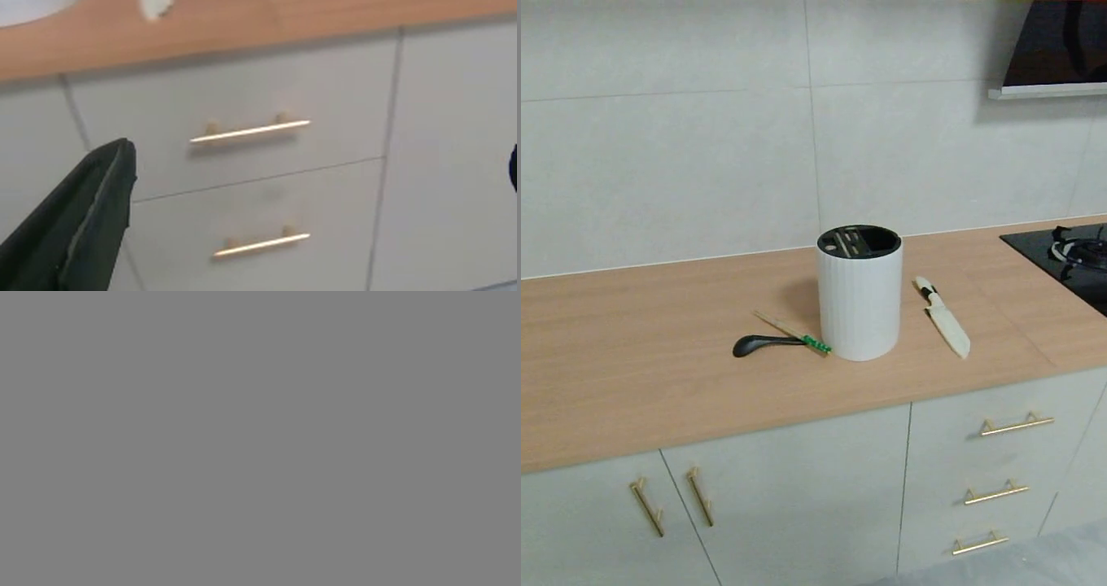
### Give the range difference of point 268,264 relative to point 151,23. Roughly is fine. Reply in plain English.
The depth offset of point 268,264 relative to point 151,23 is 26 centimetres.

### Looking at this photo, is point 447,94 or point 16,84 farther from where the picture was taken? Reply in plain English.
In this photo, of point 447,94 and point 16,84, the more distant one is point 447,94.

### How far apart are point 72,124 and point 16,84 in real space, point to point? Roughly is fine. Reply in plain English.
Point 72,124 and point 16,84 sit about 7 centimetres from each other.

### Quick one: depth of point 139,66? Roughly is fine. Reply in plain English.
The camera is separated from point 139,66 by 58 centimetres.

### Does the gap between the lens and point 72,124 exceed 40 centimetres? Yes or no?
yes

